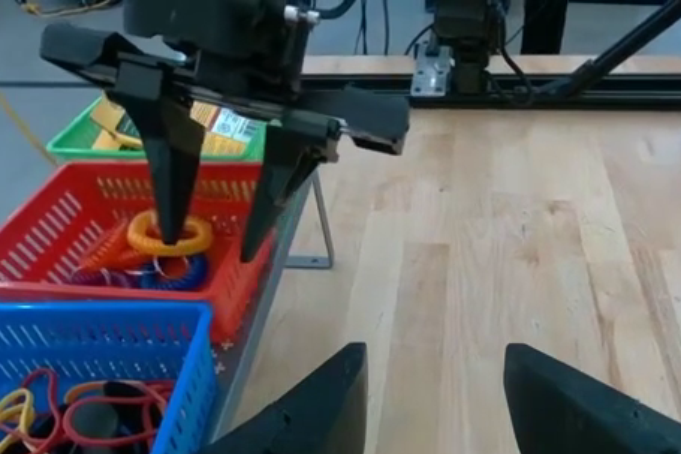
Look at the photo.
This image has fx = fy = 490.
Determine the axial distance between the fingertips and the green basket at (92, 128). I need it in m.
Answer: 0.265 metres
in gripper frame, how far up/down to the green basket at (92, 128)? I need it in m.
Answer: up 0.036 metres
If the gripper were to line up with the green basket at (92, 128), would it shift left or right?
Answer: left
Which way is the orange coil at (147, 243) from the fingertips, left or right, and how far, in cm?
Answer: left 16.8 centimetres
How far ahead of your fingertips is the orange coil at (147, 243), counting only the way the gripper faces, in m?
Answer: 0.199 metres
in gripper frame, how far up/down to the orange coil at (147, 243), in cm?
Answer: down 3.1 centimetres
